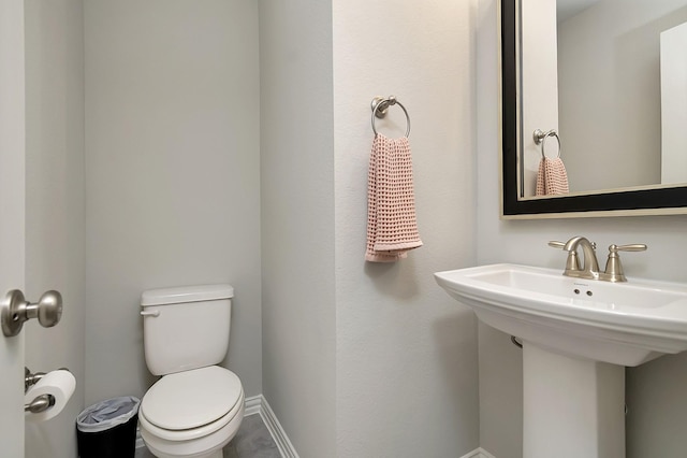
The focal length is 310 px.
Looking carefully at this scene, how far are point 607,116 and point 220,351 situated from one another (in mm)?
1837

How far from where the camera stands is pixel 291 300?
1.36 metres

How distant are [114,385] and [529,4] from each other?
8.01 ft

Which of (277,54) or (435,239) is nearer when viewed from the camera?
(435,239)

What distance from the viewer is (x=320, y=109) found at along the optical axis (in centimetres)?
105

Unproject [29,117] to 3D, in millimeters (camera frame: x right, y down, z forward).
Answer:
(-911, -322, 895)

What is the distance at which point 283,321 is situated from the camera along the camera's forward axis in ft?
4.75

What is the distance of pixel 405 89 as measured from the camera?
1111 mm

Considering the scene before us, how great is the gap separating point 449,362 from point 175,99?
1.85m

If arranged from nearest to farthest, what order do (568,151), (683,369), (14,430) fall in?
(14,430) → (683,369) → (568,151)

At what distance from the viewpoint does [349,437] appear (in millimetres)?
1002

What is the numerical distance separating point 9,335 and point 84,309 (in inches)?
50.0

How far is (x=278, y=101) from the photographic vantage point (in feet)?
4.86

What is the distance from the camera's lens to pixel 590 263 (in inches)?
35.3

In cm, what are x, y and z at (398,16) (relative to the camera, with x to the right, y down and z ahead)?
(20, -75, 109)

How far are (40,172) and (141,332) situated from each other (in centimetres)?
94

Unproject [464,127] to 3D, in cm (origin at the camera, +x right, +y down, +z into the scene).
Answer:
(50, -42, 128)

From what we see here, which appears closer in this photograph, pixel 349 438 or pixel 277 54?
pixel 349 438

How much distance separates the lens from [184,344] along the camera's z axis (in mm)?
1478

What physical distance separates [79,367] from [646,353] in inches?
77.9

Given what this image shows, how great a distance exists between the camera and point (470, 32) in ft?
4.23

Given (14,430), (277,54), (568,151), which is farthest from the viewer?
(277,54)

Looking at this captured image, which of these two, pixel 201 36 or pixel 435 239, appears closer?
pixel 435 239
